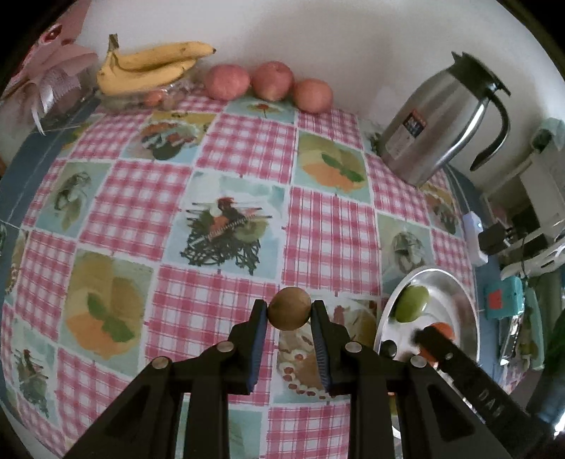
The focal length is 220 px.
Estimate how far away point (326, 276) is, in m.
0.232
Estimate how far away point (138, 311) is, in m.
0.168
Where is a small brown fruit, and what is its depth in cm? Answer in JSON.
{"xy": [290, 307], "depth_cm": 11.0}
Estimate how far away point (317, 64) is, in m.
0.295
